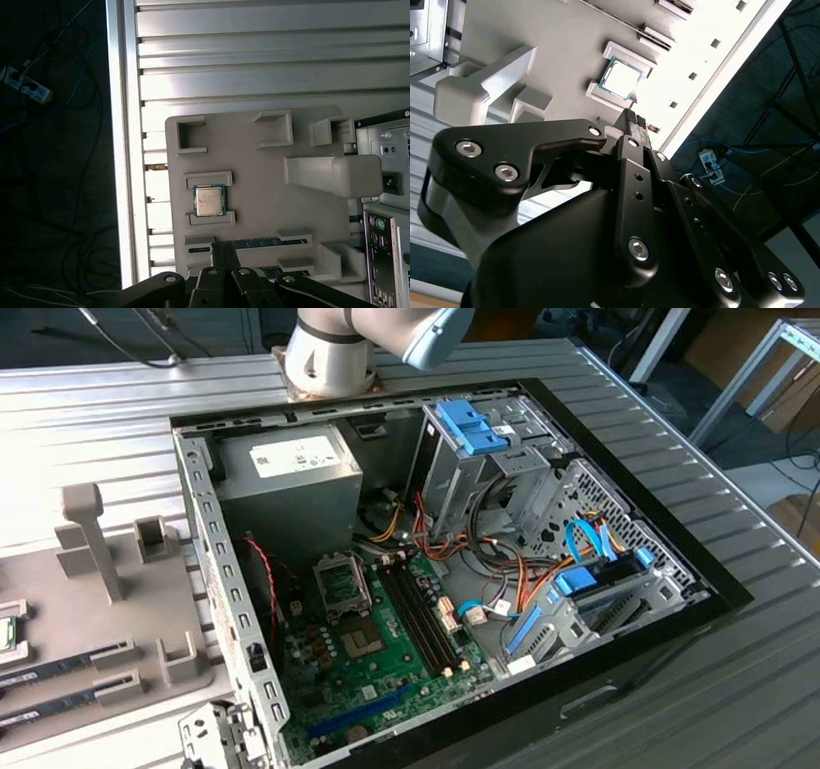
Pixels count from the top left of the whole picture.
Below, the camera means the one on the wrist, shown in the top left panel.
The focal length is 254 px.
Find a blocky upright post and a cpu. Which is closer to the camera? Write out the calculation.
Blocky upright post: at (333, 175), depth ~ 18.5 cm
Cpu: at (207, 201), depth ~ 29.5 cm
Comparison: 18.5 < 29.5
Closer: blocky upright post
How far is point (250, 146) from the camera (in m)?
0.31
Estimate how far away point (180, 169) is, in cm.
30.8
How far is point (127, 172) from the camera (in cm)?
31.4
